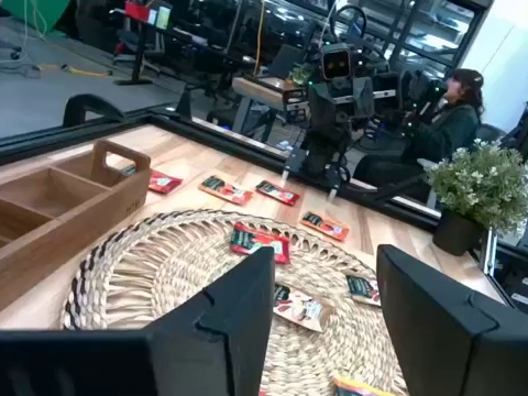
Q: my fingertips and the wooden divided tray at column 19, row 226, less than 0.6 m apart? Answer yes or no.
A: Yes.
